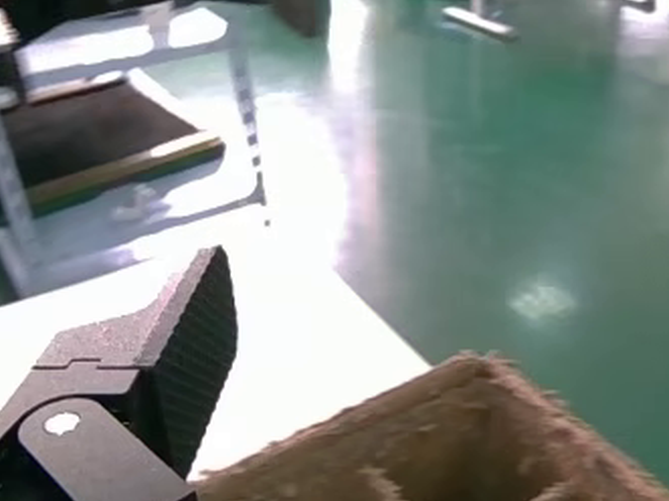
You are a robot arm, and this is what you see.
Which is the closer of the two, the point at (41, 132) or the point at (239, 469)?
The point at (239, 469)
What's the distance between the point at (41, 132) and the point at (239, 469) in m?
1.88 m
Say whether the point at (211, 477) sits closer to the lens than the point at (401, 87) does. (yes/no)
Yes
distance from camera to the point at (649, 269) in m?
2.30 m
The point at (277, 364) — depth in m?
0.99 m
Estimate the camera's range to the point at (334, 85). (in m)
3.76 m
